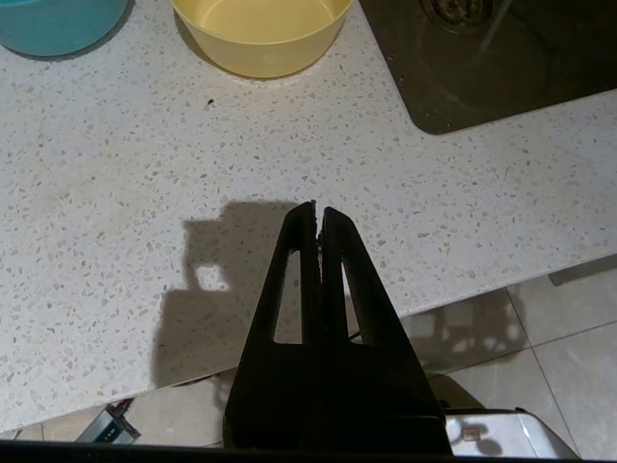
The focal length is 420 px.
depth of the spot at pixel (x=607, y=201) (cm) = 26.9
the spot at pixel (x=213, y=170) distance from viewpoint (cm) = 26.0
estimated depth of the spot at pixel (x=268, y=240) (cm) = 24.9
